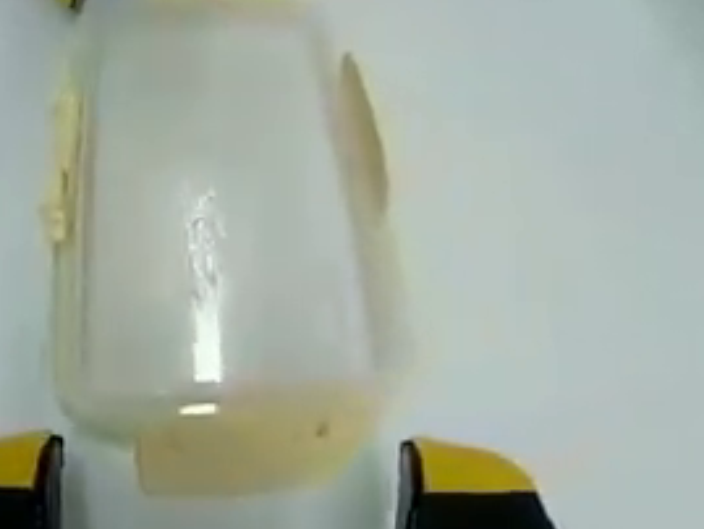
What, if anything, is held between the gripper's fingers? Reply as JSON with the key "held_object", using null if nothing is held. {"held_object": null}
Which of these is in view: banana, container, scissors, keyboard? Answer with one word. Container
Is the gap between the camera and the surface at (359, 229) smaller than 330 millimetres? yes
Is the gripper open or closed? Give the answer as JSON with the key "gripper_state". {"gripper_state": "open"}
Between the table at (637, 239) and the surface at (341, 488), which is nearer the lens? surface at (341, 488)
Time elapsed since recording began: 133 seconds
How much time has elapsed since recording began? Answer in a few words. 133 seconds
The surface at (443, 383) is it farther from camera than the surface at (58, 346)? yes
